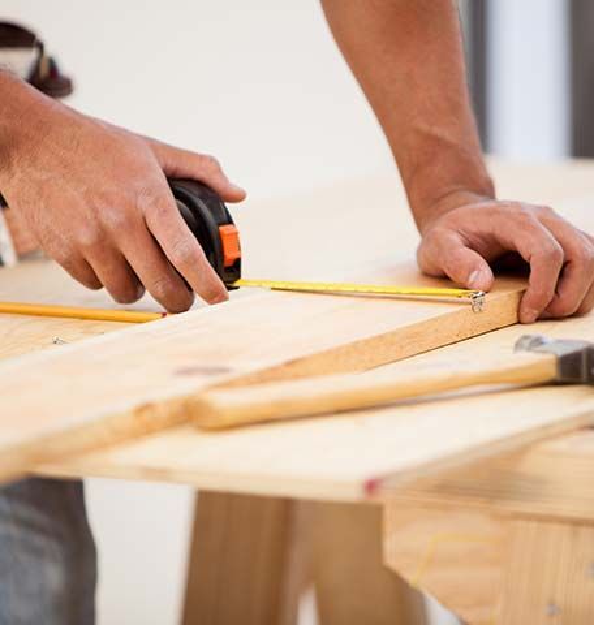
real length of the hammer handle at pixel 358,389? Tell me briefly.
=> Looks like 0.22 m.
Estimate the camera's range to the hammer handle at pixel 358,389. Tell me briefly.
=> Its depth is about 1.09 m.
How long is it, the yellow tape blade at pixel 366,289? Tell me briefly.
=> It comes to about 0.18 m.
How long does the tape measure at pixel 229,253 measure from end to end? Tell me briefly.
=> About 0.24 m, I think.
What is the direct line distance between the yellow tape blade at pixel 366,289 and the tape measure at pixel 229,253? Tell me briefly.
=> I'd say 0.11 m.
